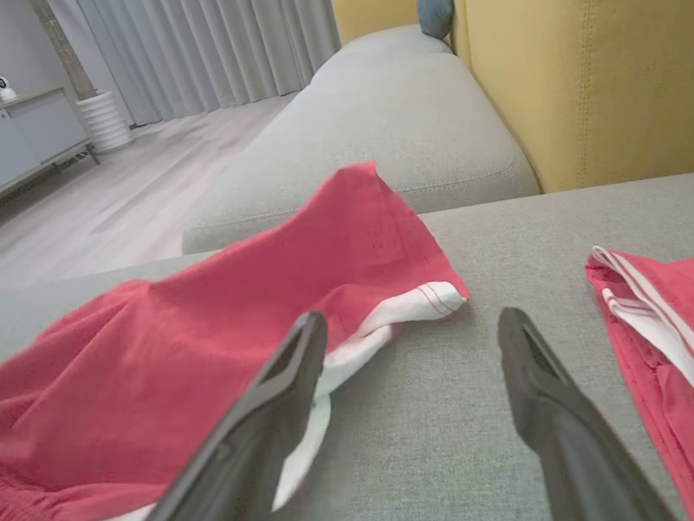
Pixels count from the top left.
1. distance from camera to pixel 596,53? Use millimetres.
439 mm
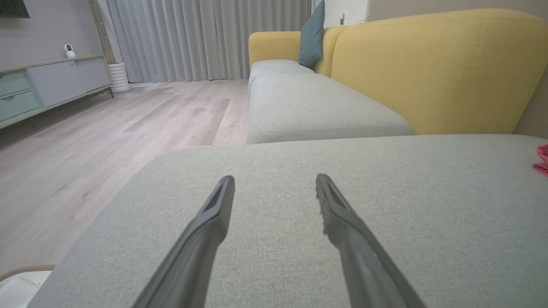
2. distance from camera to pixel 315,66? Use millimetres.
1870 mm
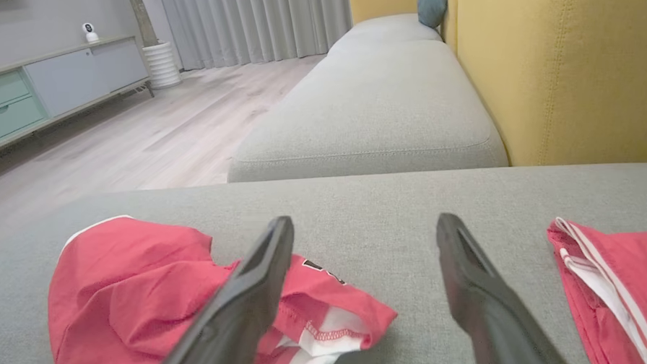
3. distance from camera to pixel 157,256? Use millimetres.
315 mm
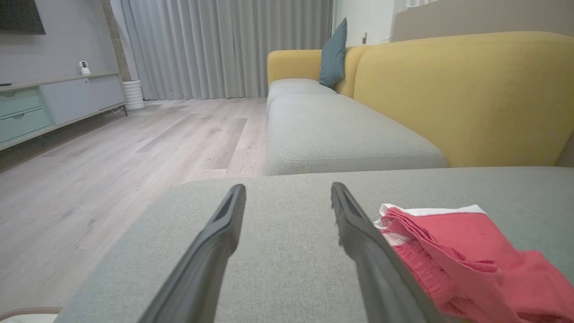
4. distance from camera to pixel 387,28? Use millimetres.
1670 mm
